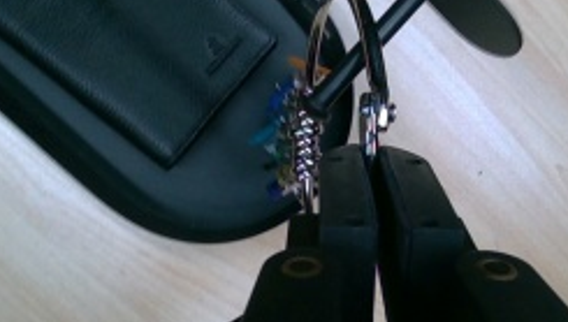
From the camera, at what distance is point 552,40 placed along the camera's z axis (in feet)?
0.973

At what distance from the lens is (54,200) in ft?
0.966

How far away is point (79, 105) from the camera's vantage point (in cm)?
28.7

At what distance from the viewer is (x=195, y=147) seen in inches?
11.52

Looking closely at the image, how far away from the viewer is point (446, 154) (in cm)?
30.1

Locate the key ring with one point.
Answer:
(348, 22)

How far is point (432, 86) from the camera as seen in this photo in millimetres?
297

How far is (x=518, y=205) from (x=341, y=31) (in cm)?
15.5

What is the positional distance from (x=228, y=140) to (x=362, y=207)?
0.704 feet

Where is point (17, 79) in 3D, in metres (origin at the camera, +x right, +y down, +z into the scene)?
(-0.142, -0.043, 0.284)

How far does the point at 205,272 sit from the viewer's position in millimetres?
302

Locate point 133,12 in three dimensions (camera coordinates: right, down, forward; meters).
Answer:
(-0.077, -0.076, 0.269)

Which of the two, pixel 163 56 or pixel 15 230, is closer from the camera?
pixel 163 56

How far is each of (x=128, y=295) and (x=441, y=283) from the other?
25.9 centimetres

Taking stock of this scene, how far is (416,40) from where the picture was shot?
0.293 meters

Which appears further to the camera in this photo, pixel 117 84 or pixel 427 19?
pixel 427 19

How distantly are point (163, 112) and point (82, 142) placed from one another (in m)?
0.053
